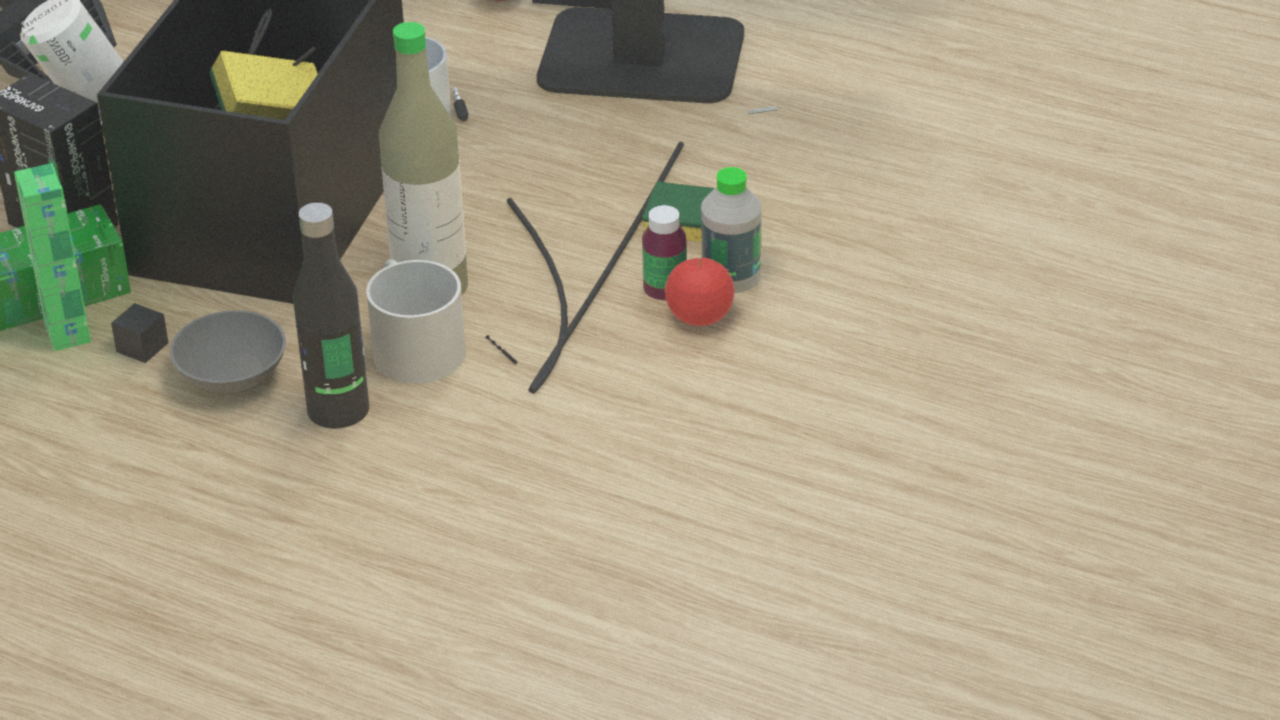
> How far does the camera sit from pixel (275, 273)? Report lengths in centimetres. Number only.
267
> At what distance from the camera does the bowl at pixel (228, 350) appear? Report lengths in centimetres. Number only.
263
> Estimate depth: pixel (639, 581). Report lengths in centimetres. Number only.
237
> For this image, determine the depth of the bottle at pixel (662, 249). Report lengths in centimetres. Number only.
265
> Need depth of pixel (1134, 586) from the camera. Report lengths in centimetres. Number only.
235
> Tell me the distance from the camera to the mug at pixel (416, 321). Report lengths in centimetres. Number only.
254
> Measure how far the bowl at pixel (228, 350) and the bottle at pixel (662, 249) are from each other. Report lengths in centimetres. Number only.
44
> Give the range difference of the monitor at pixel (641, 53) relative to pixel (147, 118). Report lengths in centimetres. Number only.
40
